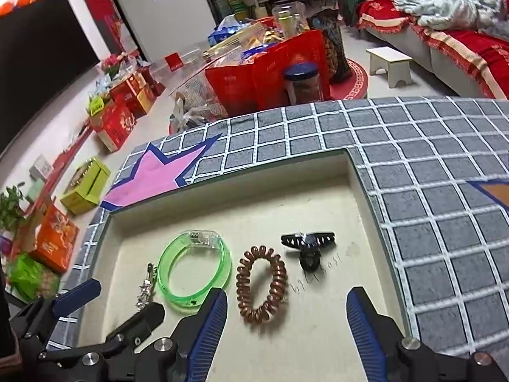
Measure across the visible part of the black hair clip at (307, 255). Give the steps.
Actual span ≈ 3.0 cm
Edges: (307, 233), (308, 271)
Apparent span = √((308 − 307)² + (271 − 233)²) = 38 px
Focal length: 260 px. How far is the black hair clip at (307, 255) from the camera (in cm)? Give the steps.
Distance = focal length × actual span / apparent span = 260 × 3.0 / 38 = 20.5 cm
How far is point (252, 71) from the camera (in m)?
0.56
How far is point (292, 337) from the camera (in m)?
0.18
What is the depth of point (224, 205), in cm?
26.8
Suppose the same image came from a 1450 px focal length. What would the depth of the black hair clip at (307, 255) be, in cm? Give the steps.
Distance = focal length × actual span / apparent span = 1450 × 3.0 / 38 = 114.5 cm
